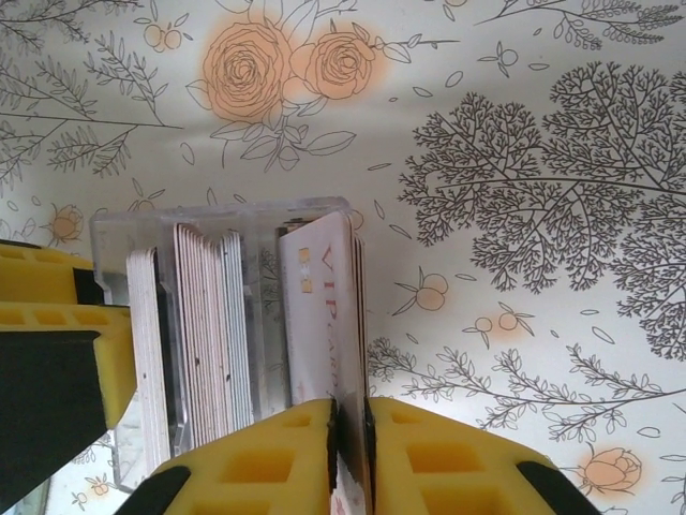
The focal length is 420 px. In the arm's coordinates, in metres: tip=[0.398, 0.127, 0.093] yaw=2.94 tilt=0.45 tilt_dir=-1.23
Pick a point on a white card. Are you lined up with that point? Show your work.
White card: at (316, 311)
Where the gripper would land: (351, 416)
Error right in the picture ~ -0.010 m
Error up in the picture ~ 0.023 m
Picture right, in the arm's axes = (cos(yaw), sin(yaw)) = (cos(2.94), sin(2.94)) = (-0.980, 0.200)
Picture up, in the arm's axes = (-sin(yaw), cos(yaw)) = (-0.200, -0.980)
Move = error right * picture right + error up * picture up = -0.010 * (-0.980, 0.200) + 0.023 * (-0.200, -0.980) = (0.005, -0.025) m
Goal = tip + move = (0.398, 0.127) + (0.005, -0.025) = (0.403, 0.102) m
Distance to move = sqrt(0.005**2 + (-0.025)**2) = 0.025 m
Lined up (within 0.02 m)? 0.025 >= 0.02, so no
